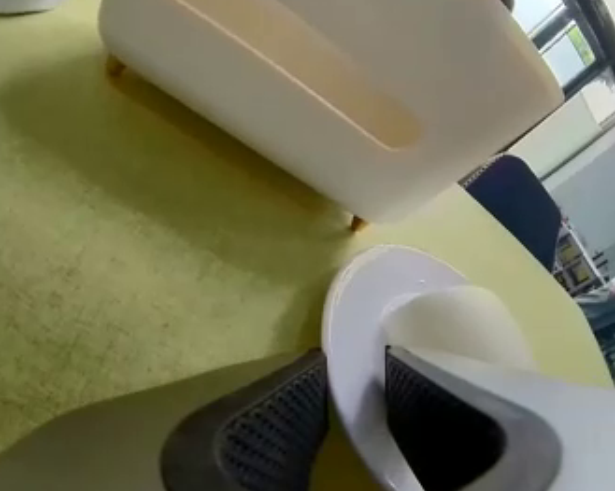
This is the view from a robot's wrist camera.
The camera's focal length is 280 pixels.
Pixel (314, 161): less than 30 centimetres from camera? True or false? true
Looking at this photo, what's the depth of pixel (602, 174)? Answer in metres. 2.559
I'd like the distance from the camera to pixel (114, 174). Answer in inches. 4.1
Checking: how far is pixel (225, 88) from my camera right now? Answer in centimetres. 10.6
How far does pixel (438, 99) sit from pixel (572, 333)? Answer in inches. 21.9
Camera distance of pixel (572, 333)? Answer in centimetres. 37.3
